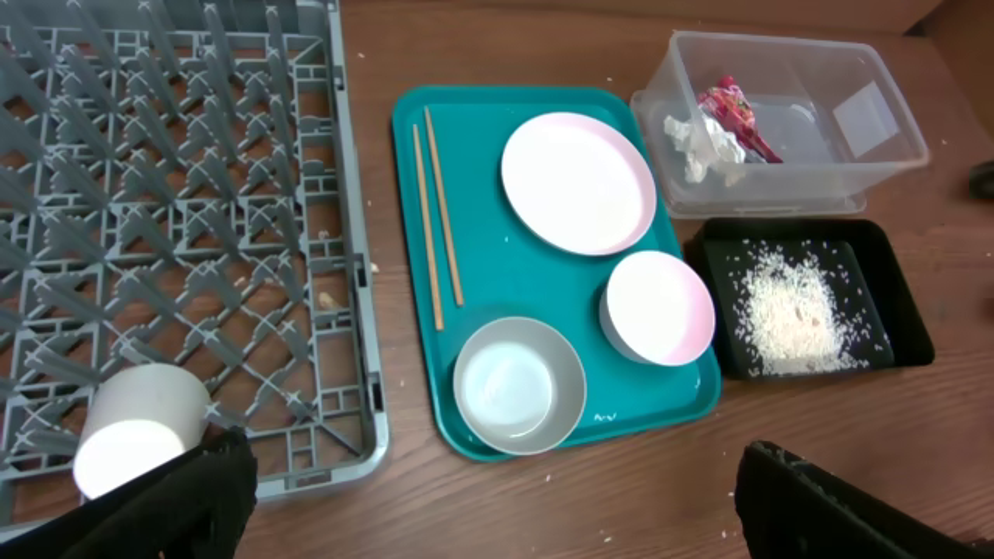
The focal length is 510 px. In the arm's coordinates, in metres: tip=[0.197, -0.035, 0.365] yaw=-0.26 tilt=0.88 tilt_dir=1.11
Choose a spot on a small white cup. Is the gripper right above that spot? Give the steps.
Small white cup: pixel (146, 424)
Going straight down, the gripper lands at: (389, 483)
Gap right in the picture ≈ -0.156 m
Gap up in the picture ≈ 0.029 m
Picture right, in the arm's axes = (cos(yaw), sin(yaw)) = (cos(-0.26), sin(-0.26)) = (0.966, -0.257)
Picture up, in the arm's axes = (-sin(yaw), cos(yaw)) = (0.257, 0.966)
Move = gap right × picture right + gap up × picture up = -0.156 × (0.966, -0.257) + 0.029 × (0.257, 0.966) = (-0.143, 0.068) m
New position = tip + move = (0.197, -0.035) + (-0.143, 0.068) = (0.054, 0.033) m
Length of the move = √((-0.143)² + 0.068²) = 0.158 m
Lined up (within 0.02 m)? 0.158 ≥ 0.02, so no
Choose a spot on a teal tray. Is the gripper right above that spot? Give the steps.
Teal tray: pixel (525, 280)
Going straight down, the gripper lands at: (389, 483)
Gap right in the picture ≈ 0.122 m
Gap up in the picture ≈ 0.200 m
Picture right, in the arm's axes = (cos(yaw), sin(yaw)) = (cos(-0.26), sin(-0.26)) = (0.966, -0.257)
Picture up, in the arm's axes = (-sin(yaw), cos(yaw)) = (0.257, 0.966)
Move = gap right × picture right + gap up × picture up = 0.122 × (0.966, -0.257) + 0.200 × (0.257, 0.966) = (0.169, 0.162) m
New position = tip + move = (0.197, -0.035) + (0.169, 0.162) = (0.366, 0.127) m
Length of the move = √(0.169² + 0.162²) = 0.234 m
Lined up (within 0.02 m)? 0.234 ≥ 0.02, so no
